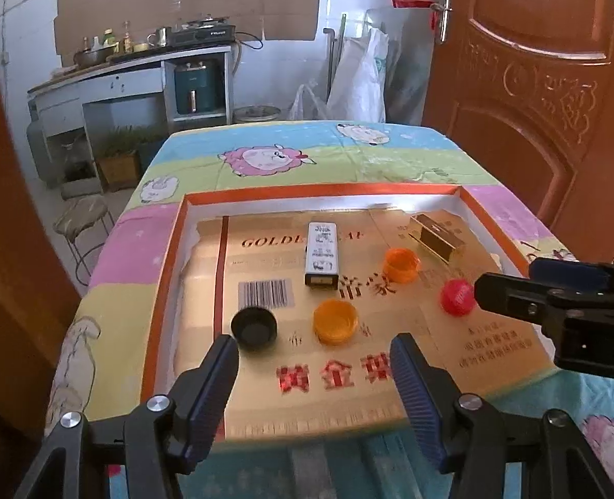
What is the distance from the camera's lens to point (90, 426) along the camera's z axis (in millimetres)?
63

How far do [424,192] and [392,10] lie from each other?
1.922 meters

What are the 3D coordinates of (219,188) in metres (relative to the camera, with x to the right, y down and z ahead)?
(-0.104, -0.073, 0.364)

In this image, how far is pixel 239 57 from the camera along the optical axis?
5.397 feet

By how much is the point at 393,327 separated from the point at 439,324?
0.119ft

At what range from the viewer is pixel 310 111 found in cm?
122.9

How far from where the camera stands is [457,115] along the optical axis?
83.5 cm

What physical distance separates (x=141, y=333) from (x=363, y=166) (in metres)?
0.338

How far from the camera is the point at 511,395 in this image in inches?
6.64

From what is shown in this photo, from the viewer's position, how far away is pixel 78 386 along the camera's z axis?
0.525 feet

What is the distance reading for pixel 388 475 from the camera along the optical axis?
132 mm

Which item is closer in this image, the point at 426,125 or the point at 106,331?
the point at 106,331

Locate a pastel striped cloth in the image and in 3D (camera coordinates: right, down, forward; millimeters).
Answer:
[361, 155], at (79, -138, 446)

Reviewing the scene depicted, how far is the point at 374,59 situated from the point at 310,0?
83.0cm

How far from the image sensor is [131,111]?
158.1cm

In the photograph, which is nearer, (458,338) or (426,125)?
(458,338)

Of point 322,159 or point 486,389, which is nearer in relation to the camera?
point 486,389

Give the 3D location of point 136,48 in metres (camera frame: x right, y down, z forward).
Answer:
(-1.052, -1.237, 1.450)
